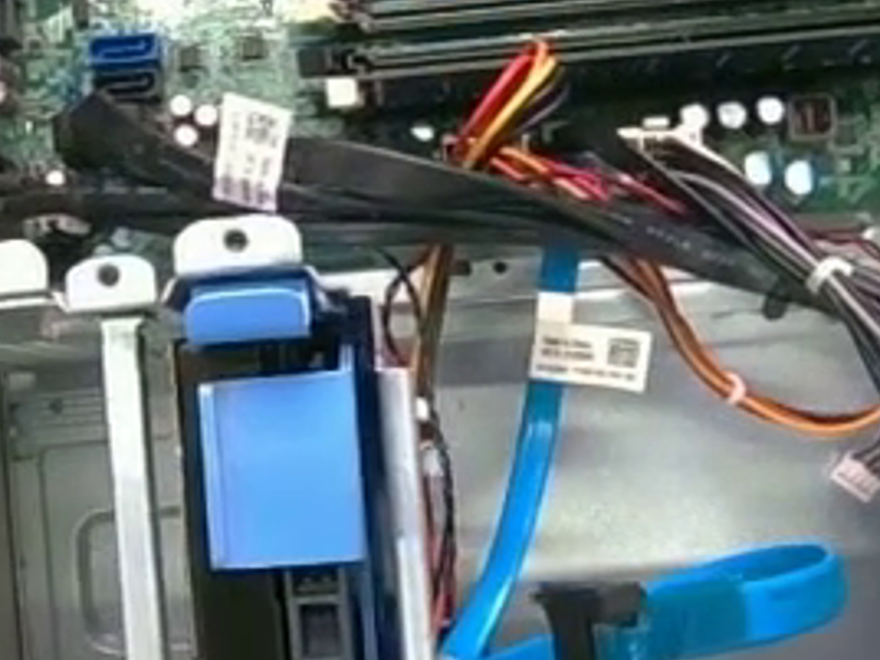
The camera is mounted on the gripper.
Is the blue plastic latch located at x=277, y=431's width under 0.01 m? no
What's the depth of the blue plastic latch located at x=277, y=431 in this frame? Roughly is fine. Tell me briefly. 0.18 m, roughly.
